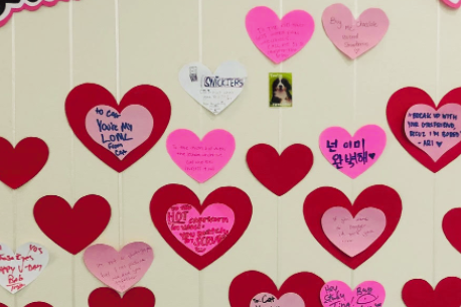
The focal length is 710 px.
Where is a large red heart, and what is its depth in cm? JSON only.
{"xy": [106, 99], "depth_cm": 150.1}
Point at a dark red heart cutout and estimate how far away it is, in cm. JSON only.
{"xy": [424, 99], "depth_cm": 154.3}
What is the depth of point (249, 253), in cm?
154.0
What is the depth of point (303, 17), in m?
1.508
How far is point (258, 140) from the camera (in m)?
1.529
